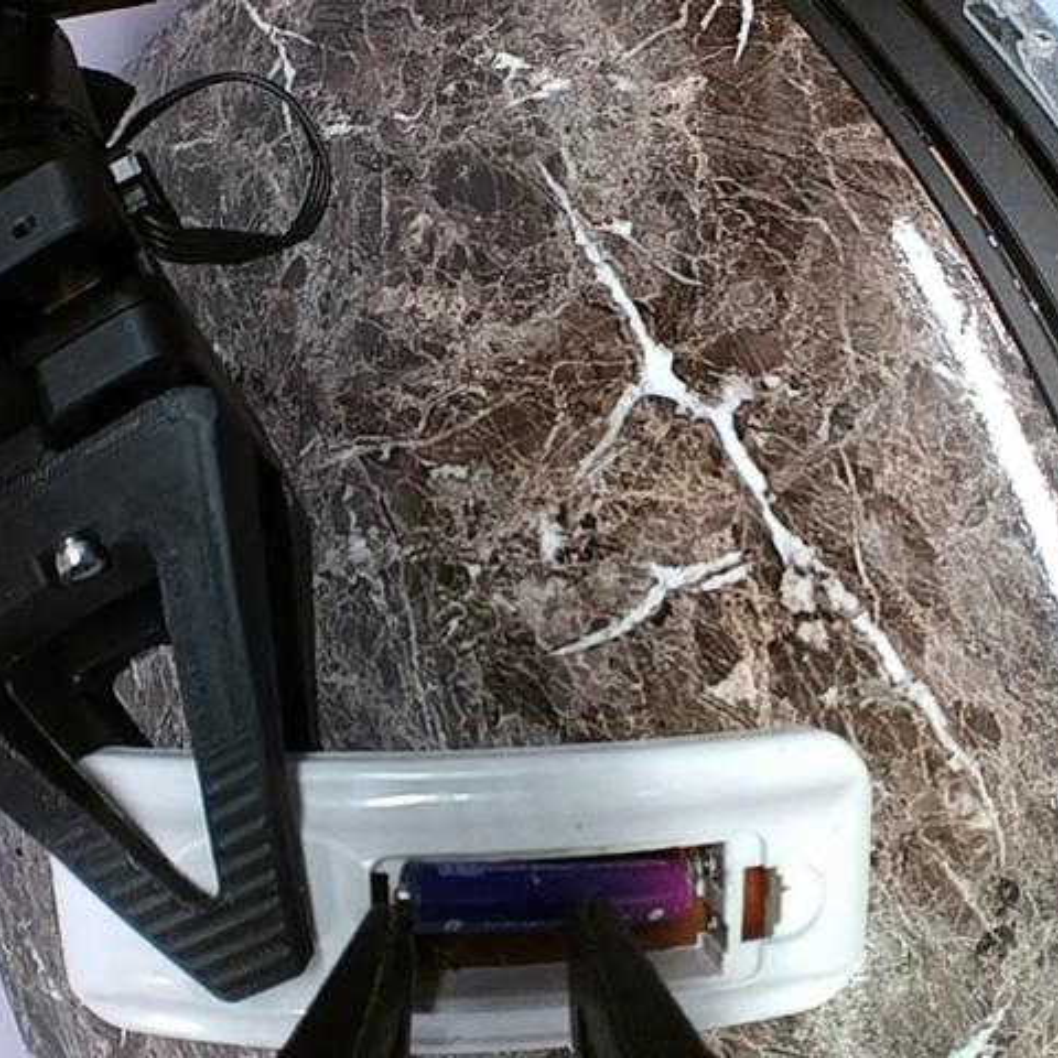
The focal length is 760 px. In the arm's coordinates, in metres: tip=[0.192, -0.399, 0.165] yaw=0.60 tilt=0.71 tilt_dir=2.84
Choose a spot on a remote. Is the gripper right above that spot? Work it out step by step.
Remote: at (810, 799)
Where the gripper would land: (490, 932)
Gap right in the image ≈ 0.039 m
Gap up in the image ≈ 0.015 m
Image right, in the arm's axes = (cos(yaw), sin(yaw)) = (cos(0.60), sin(0.60)) = (0.825, 0.565)
Image up, in the arm's axes = (-sin(yaw), cos(yaw)) = (-0.565, 0.825)
Move = gap right × image right + gap up × image up = 0.039 × (0.825, 0.565) + 0.015 × (-0.565, 0.825) = (0.024, 0.034) m
Goal = tip + move = (0.192, -0.399) + (0.024, 0.034) = (0.216, -0.365) m
Distance to move = √(0.024² + 0.034²) = 0.042 m
Lined up (within 0.02 m)? 0.042 ≥ 0.02, so no
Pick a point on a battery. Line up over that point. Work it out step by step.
Battery: at (558, 887)
Where the gripper would land: (490, 932)
Gap right in the image ≈ 0.008 m
Gap up in the image ≈ 0.006 m
Image right, in the arm's axes = (cos(yaw), sin(yaw)) = (cos(0.60), sin(0.60)) = (0.825, 0.565)
Image up, in the arm's axes = (-sin(yaw), cos(yaw)) = (-0.565, 0.825)
Move = gap right × image right + gap up × image up = 0.008 × (0.825, 0.565) + 0.006 × (-0.565, 0.825) = (0.003, 0.009) m
Goal = tip + move = (0.192, -0.399) + (0.003, 0.009) = (0.195, -0.390) m
Distance to move = √(0.003² + 0.009²) = 0.009 m
Lined up to begin with (within 0.02 m)? 0.009 < 0.02, so yes
